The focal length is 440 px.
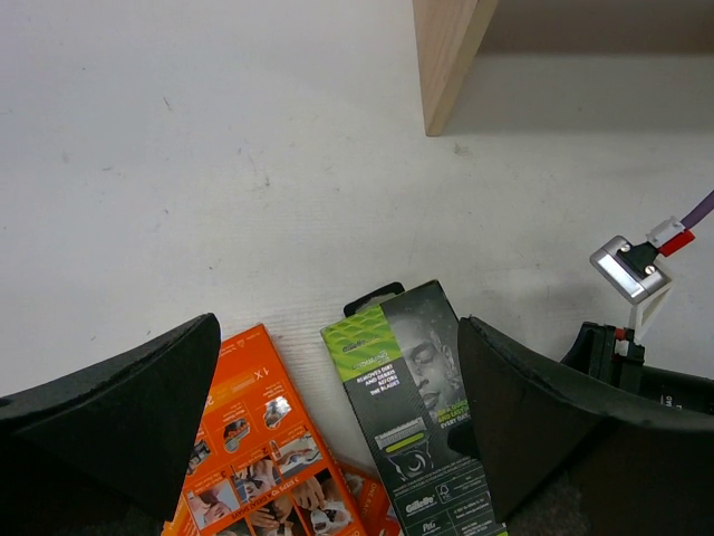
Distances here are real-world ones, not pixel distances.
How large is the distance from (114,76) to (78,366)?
11.42 inches

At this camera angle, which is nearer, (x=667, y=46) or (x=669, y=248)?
(x=669, y=248)

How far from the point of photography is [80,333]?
0.375m

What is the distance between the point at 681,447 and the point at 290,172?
1.329 ft

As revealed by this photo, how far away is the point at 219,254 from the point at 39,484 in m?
0.347

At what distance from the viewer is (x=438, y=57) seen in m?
0.372

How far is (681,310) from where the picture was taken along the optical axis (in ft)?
1.334

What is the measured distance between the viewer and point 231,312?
38.6cm

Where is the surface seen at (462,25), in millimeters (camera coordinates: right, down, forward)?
(77, -176, 309)

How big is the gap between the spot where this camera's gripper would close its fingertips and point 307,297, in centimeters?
24.7

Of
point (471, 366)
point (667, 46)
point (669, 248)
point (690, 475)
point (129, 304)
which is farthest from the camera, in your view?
point (667, 46)

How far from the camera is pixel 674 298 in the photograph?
40.9 cm

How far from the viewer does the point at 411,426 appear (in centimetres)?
30.5

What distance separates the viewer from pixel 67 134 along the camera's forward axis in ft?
1.388

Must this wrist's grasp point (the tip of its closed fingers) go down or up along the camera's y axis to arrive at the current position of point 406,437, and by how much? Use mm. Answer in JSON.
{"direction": "down", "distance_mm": 96}

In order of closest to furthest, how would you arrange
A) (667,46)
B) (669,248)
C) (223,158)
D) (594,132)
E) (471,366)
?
(471,366)
(669,248)
(223,158)
(594,132)
(667,46)

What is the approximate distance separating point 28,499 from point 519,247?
41.1 centimetres

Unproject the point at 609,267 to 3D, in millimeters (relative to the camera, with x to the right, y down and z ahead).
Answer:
(161, -4, 275)

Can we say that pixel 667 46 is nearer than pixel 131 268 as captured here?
No

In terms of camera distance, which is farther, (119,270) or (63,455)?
(119,270)

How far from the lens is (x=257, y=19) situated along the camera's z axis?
1.539ft

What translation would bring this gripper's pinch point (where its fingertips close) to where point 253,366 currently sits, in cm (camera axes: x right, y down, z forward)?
(-7.1, 5.3, 18.0)

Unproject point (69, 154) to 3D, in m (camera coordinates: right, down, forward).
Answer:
(-0.275, -0.114, 0.418)

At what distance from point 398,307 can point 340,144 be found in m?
0.188

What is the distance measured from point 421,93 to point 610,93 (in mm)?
209

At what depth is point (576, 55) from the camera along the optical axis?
1.564ft

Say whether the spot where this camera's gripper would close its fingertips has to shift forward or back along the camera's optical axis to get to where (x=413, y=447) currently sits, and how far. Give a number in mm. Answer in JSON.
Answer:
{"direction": "forward", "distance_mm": 151}
